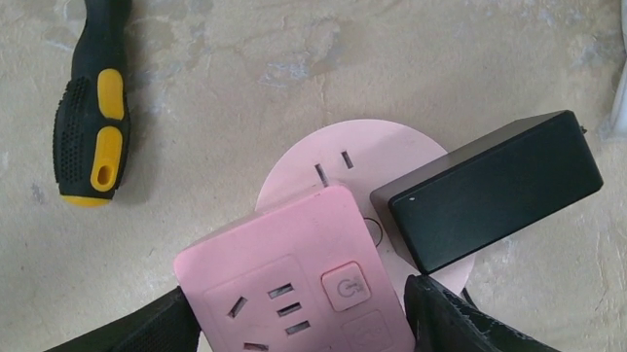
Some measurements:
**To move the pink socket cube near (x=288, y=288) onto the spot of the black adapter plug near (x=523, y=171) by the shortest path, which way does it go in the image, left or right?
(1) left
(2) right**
(2)

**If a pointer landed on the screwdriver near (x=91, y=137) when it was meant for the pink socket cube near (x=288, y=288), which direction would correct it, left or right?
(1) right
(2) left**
(1)

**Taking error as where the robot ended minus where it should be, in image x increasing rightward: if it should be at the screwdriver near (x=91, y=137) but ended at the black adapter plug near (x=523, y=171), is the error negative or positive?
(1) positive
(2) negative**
(1)

